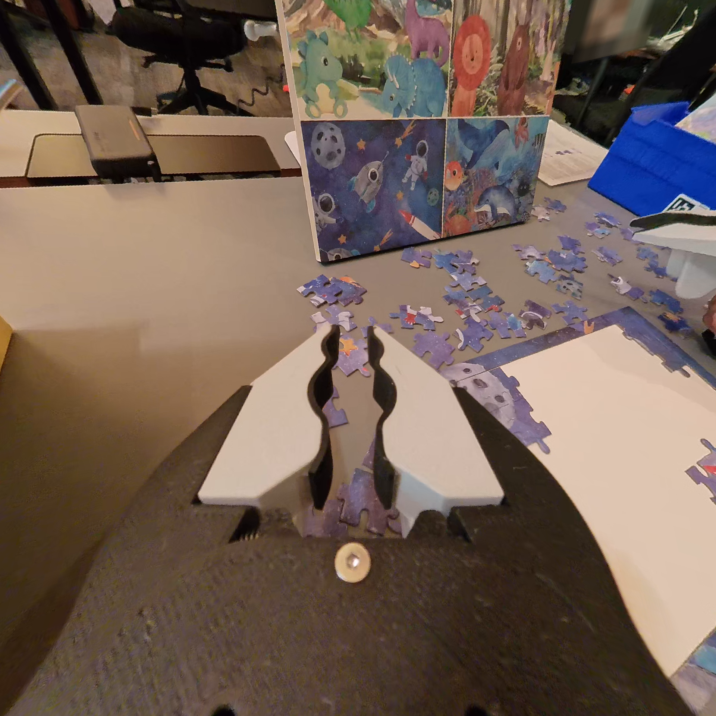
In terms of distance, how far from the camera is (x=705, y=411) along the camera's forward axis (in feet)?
0.863

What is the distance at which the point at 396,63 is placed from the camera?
25.1 cm

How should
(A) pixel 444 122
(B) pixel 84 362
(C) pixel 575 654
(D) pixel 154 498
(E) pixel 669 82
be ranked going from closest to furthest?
(C) pixel 575 654, (D) pixel 154 498, (B) pixel 84 362, (A) pixel 444 122, (E) pixel 669 82

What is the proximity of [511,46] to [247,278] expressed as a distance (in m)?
0.338

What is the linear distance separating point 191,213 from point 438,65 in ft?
0.887

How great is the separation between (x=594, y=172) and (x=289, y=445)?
2.402 feet

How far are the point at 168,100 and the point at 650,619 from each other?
275.2cm

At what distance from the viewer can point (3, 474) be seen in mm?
162

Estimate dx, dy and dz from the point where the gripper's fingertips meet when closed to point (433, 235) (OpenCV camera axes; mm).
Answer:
(86, -124, 187)

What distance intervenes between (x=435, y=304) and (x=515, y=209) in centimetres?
20.8

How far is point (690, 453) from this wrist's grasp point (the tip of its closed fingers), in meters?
0.288

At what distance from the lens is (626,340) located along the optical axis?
0.985ft

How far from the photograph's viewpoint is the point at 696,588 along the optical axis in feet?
0.597

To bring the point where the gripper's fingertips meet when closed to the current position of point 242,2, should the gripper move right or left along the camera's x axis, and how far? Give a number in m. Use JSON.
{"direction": "left", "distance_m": 0.081}

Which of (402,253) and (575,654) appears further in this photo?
(402,253)

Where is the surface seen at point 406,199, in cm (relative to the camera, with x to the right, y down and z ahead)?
(5.0, -16.1, 30.6)

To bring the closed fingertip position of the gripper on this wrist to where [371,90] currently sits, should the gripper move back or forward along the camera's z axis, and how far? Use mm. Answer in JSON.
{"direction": "forward", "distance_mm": 97}

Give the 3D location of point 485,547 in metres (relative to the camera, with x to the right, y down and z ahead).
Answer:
(0.024, 0.035, 0.056)

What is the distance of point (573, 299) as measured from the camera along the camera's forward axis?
326 millimetres

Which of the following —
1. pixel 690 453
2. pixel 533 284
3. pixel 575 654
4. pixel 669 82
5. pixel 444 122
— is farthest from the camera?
pixel 669 82

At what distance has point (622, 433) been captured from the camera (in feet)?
0.777

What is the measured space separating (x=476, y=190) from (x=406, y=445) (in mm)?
362

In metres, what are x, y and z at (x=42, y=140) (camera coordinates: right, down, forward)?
(-0.357, -0.246, 0.340)

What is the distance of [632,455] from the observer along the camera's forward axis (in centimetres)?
22.7

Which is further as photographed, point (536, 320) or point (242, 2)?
point (536, 320)

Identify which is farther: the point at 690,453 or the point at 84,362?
the point at 690,453

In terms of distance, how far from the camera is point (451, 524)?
0.204ft
